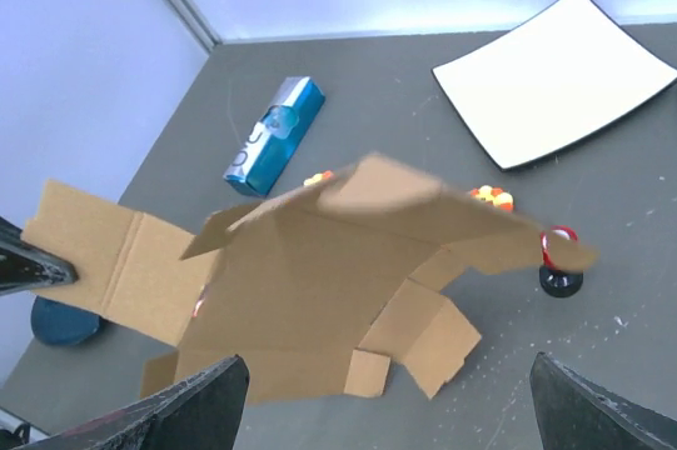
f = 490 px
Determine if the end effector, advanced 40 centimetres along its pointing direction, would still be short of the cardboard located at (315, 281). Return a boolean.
False
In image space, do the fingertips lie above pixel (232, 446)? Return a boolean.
True
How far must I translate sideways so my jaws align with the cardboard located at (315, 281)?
6.1 centimetres to the left
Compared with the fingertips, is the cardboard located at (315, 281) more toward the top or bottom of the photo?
Top
